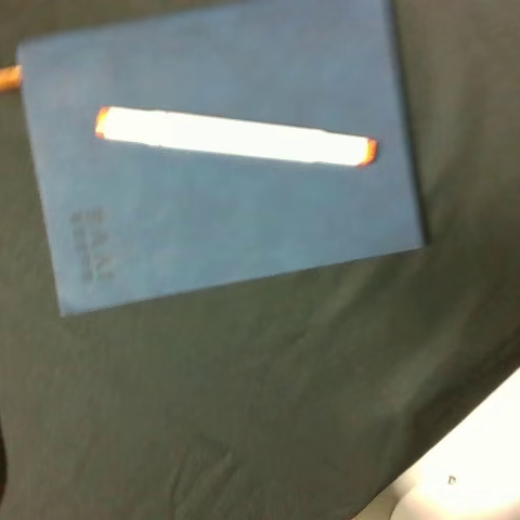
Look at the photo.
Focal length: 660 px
The distance from the fingertips to the notebook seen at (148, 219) is 26.5 cm.
